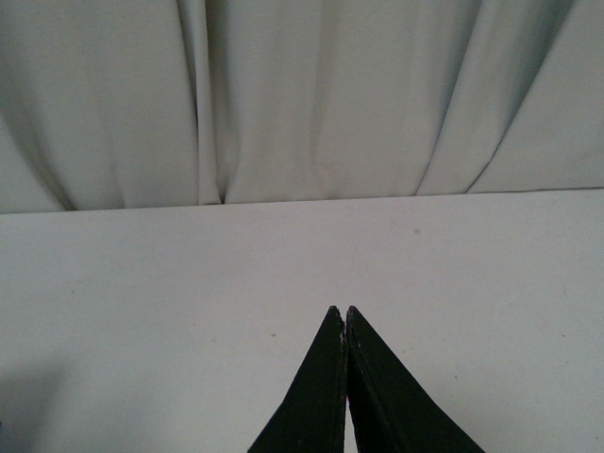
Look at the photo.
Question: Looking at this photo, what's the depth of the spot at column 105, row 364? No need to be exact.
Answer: Approx. 31 cm.

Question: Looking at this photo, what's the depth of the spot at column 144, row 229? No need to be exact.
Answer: Approx. 50 cm.

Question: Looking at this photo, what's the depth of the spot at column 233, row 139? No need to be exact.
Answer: Approx. 49 cm.

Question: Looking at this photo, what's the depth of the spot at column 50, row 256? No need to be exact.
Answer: Approx. 44 cm.

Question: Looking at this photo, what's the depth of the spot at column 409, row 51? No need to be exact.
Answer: Approx. 44 cm.

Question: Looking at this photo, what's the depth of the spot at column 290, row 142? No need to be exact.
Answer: Approx. 50 cm.

